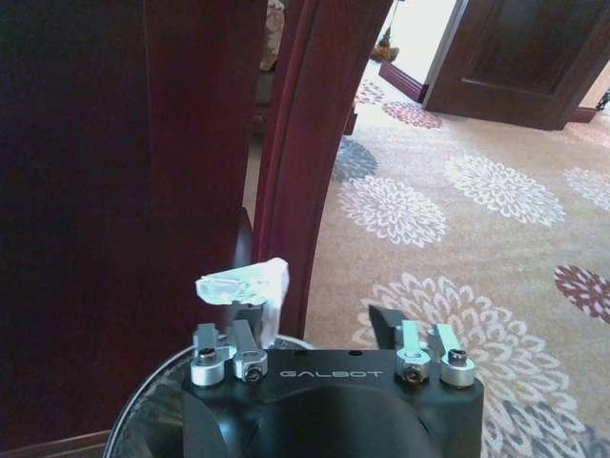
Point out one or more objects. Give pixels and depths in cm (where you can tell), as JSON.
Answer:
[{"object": "bin", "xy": [144, 420], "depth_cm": 30.1}, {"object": "white paper wad", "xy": [243, 284]}]

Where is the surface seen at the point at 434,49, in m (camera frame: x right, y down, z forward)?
(0.639, -0.877, 1.774)

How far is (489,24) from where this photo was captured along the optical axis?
1.620m

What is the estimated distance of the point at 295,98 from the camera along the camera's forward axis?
12.43 inches

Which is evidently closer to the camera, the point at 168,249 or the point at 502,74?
the point at 168,249

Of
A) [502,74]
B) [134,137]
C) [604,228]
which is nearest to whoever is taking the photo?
[134,137]

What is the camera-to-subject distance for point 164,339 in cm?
55.7

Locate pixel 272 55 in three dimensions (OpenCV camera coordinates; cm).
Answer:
(-7.6, -45.9, 96.6)

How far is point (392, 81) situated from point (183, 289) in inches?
73.00

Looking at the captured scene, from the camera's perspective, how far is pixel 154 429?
308 millimetres

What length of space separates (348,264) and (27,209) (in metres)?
0.648

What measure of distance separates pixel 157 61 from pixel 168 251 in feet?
1.075

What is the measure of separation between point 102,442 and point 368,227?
0.743 metres

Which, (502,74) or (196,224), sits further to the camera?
(502,74)

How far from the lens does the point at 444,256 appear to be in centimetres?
96.9

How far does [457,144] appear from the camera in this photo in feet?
5.193

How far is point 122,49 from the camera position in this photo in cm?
57.4

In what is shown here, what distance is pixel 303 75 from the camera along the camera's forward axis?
0.996ft
